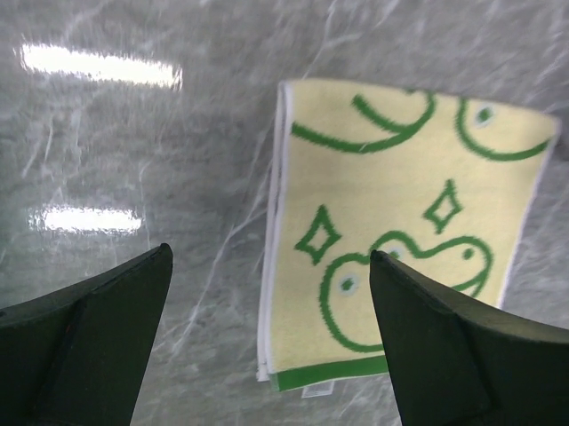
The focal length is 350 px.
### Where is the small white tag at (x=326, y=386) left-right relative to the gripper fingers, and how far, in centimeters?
right: 4.6 cm

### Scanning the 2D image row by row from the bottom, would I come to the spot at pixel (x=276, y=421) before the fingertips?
yes

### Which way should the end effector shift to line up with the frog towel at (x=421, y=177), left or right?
right

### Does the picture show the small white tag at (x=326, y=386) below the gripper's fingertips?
yes

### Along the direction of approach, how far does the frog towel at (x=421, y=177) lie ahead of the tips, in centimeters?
12.1 cm

